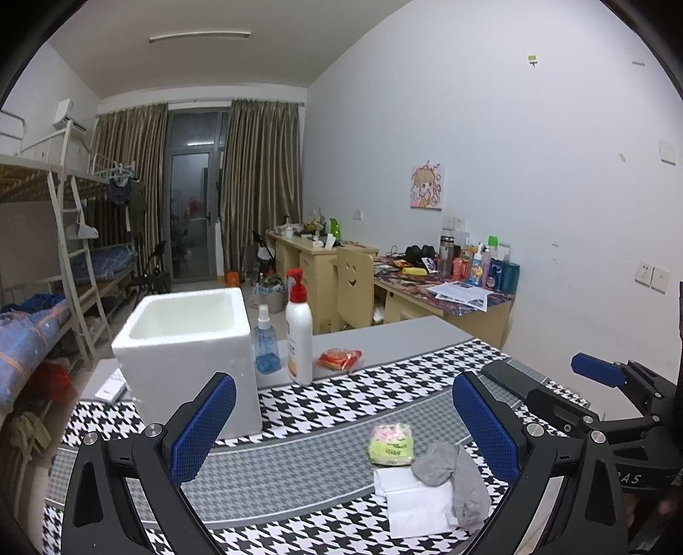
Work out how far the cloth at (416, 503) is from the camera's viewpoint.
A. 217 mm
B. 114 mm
A. 217 mm
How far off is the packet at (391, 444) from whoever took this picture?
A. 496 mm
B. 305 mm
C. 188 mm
B. 305 mm
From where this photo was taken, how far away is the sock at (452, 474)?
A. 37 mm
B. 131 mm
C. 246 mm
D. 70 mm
C. 246 mm
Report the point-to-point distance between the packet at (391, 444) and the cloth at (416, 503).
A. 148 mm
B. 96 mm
B. 96 mm
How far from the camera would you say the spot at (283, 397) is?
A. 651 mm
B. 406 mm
B. 406 mm
